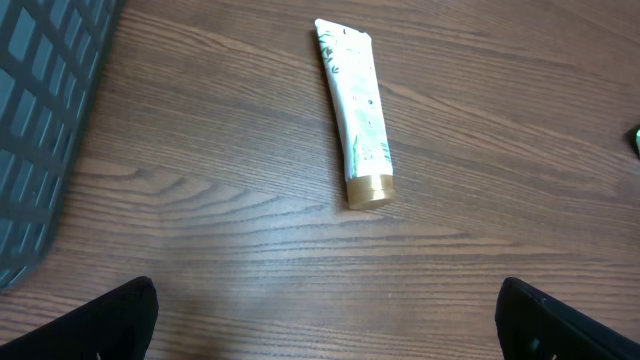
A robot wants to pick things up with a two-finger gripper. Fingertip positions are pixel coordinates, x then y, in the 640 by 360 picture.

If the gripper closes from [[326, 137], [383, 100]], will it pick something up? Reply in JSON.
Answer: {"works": true}

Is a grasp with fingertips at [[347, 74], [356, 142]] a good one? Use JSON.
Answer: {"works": false, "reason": "too_narrow"}

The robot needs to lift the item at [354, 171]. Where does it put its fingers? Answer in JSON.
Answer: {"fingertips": [[319, 116], [386, 113]]}

